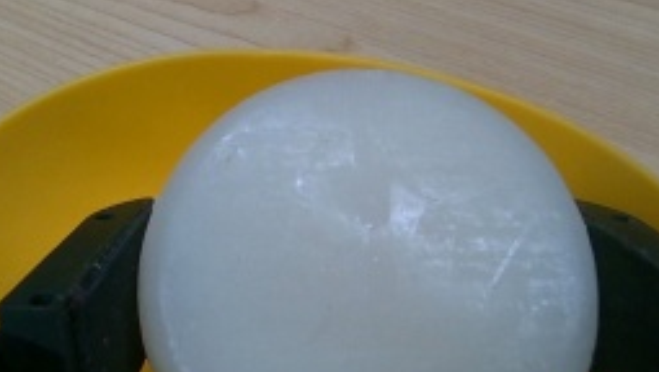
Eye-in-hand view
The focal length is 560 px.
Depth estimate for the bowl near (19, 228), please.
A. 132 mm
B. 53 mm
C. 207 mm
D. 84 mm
D.
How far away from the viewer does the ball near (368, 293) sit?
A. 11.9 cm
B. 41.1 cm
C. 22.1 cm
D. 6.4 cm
D.
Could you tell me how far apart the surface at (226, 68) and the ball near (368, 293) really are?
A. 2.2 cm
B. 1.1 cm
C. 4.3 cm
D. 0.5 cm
C.
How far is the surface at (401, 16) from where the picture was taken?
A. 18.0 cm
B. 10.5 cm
A.
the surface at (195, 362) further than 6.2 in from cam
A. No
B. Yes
A.
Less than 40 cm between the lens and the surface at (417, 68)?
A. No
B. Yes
B.
